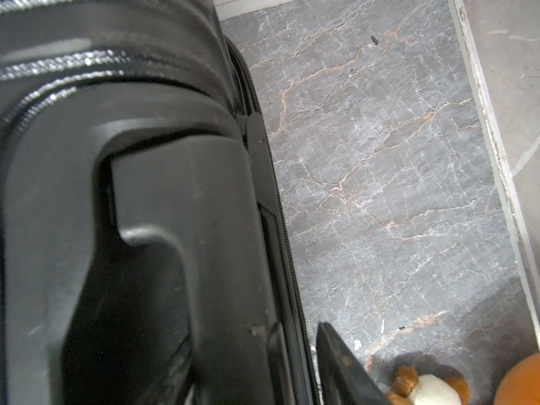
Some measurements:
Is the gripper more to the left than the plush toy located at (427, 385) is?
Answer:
yes
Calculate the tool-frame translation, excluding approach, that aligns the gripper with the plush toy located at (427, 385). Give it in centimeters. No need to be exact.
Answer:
Move the gripper 16 centimeters right and 16 centimeters down.
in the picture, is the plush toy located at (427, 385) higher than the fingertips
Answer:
No.
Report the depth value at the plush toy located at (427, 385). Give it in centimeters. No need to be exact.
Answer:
Roughly 22 centimeters from the viewpoint.
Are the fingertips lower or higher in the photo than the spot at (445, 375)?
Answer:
The fingertips are higher in the photo.
